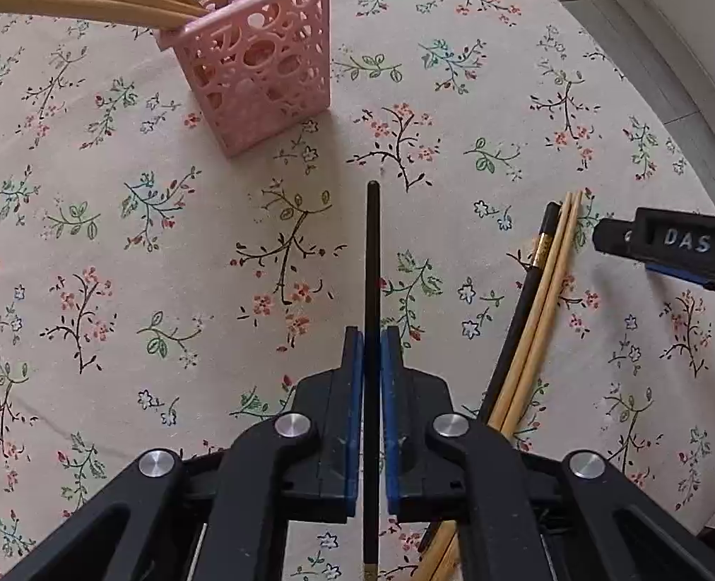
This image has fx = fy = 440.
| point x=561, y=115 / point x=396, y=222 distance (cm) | 13.8 |
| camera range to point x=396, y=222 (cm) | 22.5 |
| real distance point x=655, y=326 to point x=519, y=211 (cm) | 11.4 |
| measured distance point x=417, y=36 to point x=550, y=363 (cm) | 22.1 |
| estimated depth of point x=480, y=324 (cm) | 21.7 |
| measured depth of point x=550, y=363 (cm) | 21.4 |
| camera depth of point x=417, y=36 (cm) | 25.2 |
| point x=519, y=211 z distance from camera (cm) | 23.0 |
